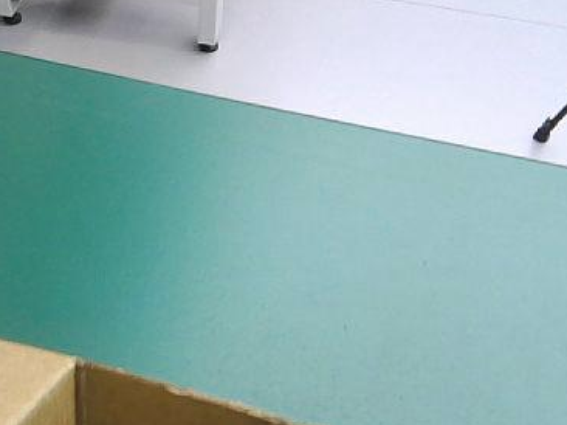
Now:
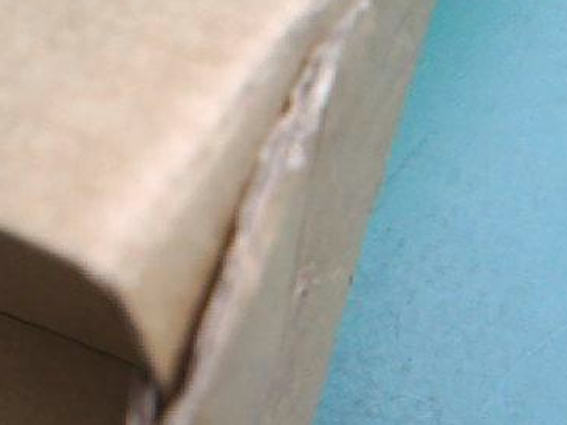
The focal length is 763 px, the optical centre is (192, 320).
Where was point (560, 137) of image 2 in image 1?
[171, 340]
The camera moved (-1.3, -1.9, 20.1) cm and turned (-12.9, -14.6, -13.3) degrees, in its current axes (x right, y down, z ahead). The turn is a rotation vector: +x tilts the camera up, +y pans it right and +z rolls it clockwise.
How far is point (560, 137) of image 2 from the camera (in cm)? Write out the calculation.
In image 1: (171, 340)
Lens distortion: small
Without the rotation = (171, 340) rotated by (12.9, 14.6, 13.3) degrees = (386, 183)
Disparity in x = 386 - 560 = -174 px
Pixels from centre = 386 - 192 = 194 px
Depth = (focal length · move right - pixels from centre · move ahead) / disparity = (763 · (-1.3) - 194 · 20.1) / (-174) = (-991.9 - 3899.4) / (-174) = -4891.3 / (-174) = 28.1 cm
